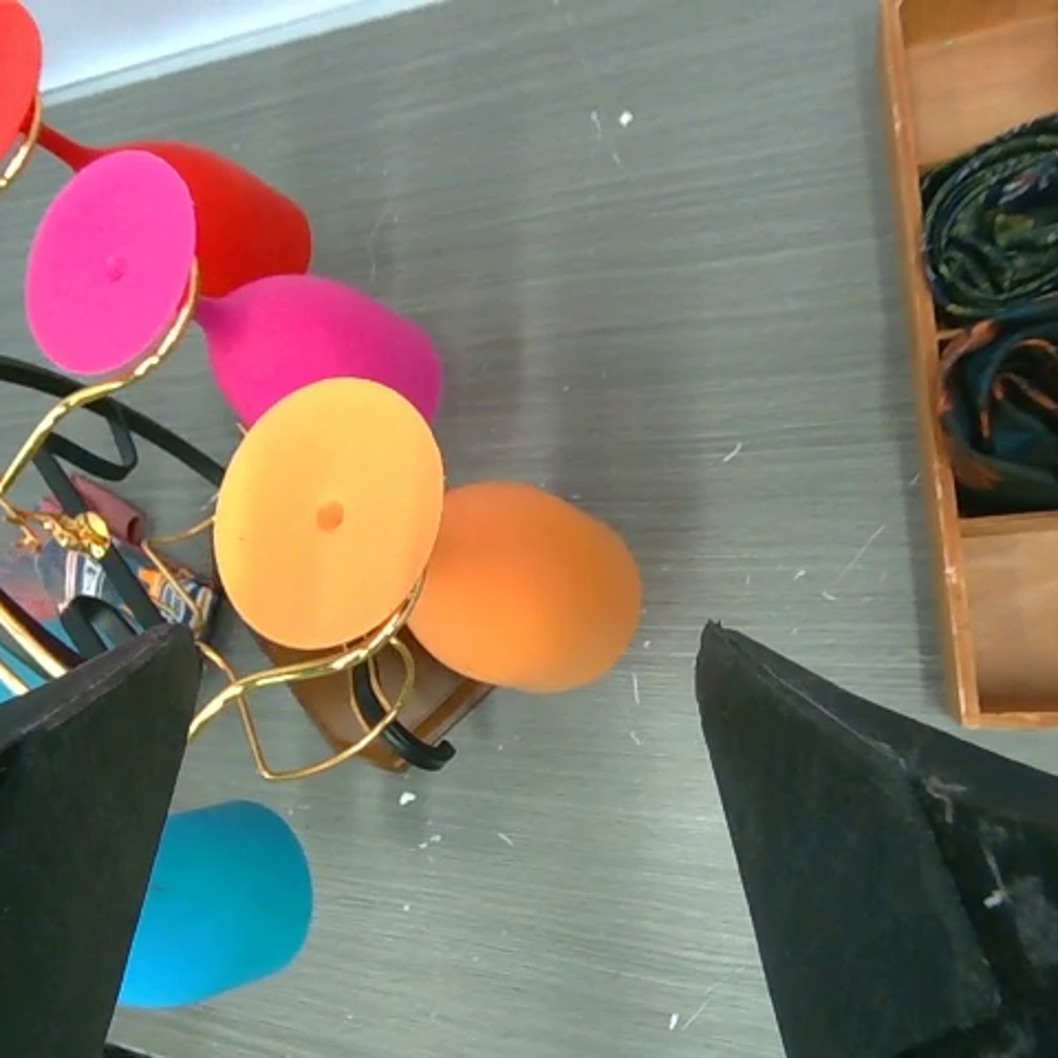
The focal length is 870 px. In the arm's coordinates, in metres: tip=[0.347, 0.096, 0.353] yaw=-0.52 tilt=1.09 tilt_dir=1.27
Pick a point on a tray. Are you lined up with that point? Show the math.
Tray: pixel (1056, 600)
Going straight down, the gripper lands at: (699, 671)
Gap right in the image: about 0.164 m
Gap up in the image: about 0.030 m
Image right, in the arm's axes = (cos(yaw), sin(yaw)) = (cos(-0.52), sin(-0.52)) = (0.868, -0.497)
Image up, in the arm's axes = (-sin(yaw), cos(yaw)) = (0.497, 0.868)
Move = gap right * image right + gap up * image up = 0.164 * (0.868, -0.497) + 0.030 * (0.497, 0.868) = (0.157, -0.055) m
New position = tip + move = (0.347, 0.096) + (0.157, -0.055) = (0.504, 0.041) m
Distance to move = sqrt(0.157^2 + (-0.055)^2) = 0.166 m
Lined up (within 0.02 m)? 0.166 >= 0.02, so no
